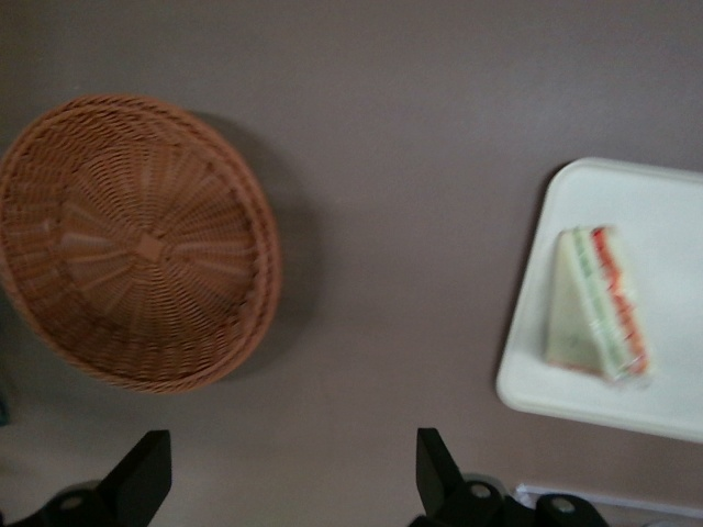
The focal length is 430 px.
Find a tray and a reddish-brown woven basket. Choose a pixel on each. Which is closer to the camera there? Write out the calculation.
Tray: at (653, 203), depth ≈ 39.9 cm
Reddish-brown woven basket: at (140, 253), depth ≈ 44.6 cm
Compare the depths: 39.9 < 44.6
Closer to the camera: tray
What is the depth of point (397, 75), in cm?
39.4
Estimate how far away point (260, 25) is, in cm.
39.6
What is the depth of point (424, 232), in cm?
42.6
